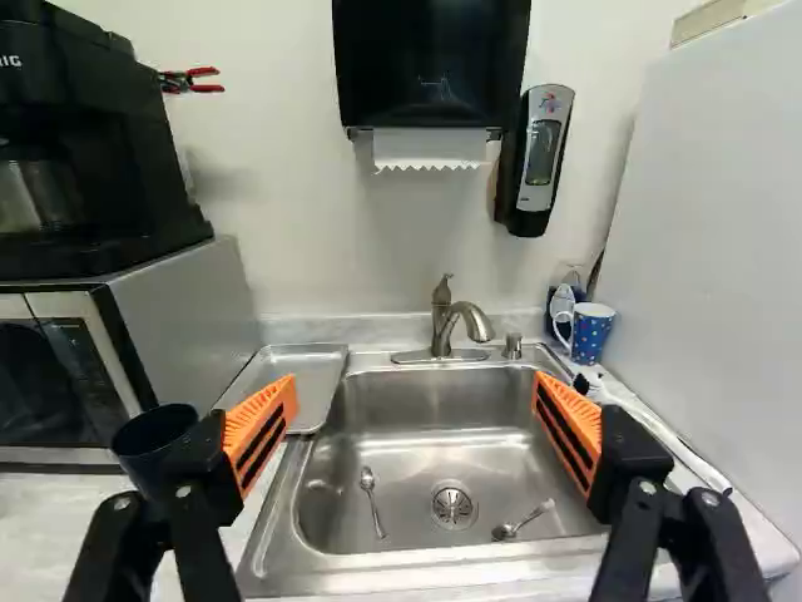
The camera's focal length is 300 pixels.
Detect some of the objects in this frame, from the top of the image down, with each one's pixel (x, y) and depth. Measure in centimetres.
black paper towel dispenser: [400, 63]; 44.5 cm
soap dispenser: [530, 158]; 62.8 cm
metal faucet: [445, 314]; 71.9 cm
blue polka dot mug: [593, 322]; 70.3 cm
metal tray: [317, 369]; 75.0 cm
dark blue cup: [142, 445]; 37.4 cm
stainless steel sink: [434, 475]; 71.4 cm
metal spoon: [367, 480]; 69.0 cm
metal spoon: [504, 532]; 59.8 cm

